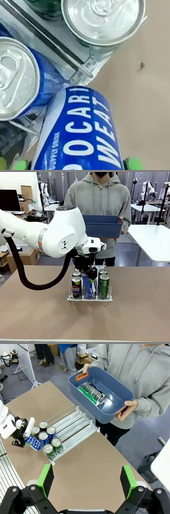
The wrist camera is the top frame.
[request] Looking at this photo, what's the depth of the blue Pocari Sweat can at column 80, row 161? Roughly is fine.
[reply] The camera is 12 centimeters from the blue Pocari Sweat can at column 80, row 161.
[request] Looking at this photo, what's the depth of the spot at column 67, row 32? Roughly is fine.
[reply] The camera is 32 centimeters from the spot at column 67, row 32.
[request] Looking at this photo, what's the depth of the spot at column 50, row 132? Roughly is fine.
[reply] The camera is 15 centimeters from the spot at column 50, row 132.
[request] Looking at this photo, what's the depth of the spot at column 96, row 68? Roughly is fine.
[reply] The camera is 32 centimeters from the spot at column 96, row 68.
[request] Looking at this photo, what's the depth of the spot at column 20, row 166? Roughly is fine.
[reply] The camera is 14 centimeters from the spot at column 20, row 166.
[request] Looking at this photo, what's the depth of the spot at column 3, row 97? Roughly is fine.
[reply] The camera is 18 centimeters from the spot at column 3, row 97.
